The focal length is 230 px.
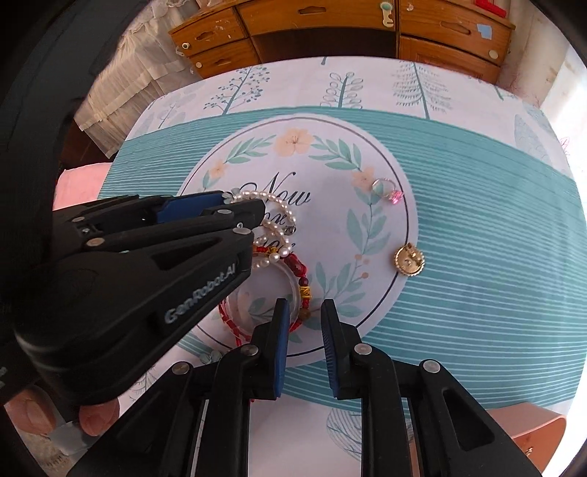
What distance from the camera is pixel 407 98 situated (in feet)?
0.519

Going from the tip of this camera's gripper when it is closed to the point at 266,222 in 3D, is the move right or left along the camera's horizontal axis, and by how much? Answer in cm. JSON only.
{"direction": "left", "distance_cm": 2.6}

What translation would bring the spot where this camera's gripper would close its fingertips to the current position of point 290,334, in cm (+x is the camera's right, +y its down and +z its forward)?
(-0.9, 1.4, 0.3)

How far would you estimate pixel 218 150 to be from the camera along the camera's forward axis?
7.37 inches

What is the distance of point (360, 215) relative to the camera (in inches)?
5.54

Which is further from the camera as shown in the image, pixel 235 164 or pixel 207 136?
pixel 207 136

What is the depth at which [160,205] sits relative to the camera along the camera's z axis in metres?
0.102

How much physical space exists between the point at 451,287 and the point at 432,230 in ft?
0.125

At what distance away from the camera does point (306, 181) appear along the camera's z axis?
6.14 inches

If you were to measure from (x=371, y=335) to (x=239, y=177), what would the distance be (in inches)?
5.98

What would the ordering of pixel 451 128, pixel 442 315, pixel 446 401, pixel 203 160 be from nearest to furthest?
1. pixel 446 401
2. pixel 442 315
3. pixel 451 128
4. pixel 203 160

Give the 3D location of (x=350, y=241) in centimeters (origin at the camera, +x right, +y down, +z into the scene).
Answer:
(3.0, -0.7, 13.8)

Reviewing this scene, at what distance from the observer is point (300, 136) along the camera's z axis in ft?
0.554

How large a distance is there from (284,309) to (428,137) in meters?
0.168

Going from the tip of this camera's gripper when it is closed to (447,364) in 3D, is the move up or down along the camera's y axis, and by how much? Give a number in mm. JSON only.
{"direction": "down", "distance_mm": 32}

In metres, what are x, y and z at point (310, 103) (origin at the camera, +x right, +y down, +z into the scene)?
(0.007, -0.141, 0.178)

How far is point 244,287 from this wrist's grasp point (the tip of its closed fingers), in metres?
0.046

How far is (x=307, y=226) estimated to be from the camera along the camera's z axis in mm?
147

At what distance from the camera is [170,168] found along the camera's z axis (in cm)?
20.1

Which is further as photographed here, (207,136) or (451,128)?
(207,136)

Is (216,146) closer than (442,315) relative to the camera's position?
No

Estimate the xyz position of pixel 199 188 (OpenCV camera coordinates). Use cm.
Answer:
(-9.3, -5.7, 18.0)

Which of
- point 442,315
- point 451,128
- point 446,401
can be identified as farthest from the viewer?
point 451,128

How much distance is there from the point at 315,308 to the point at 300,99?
191 millimetres

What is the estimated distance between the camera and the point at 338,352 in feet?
0.250

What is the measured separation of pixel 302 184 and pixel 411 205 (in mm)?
78

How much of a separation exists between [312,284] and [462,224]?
11.0 centimetres
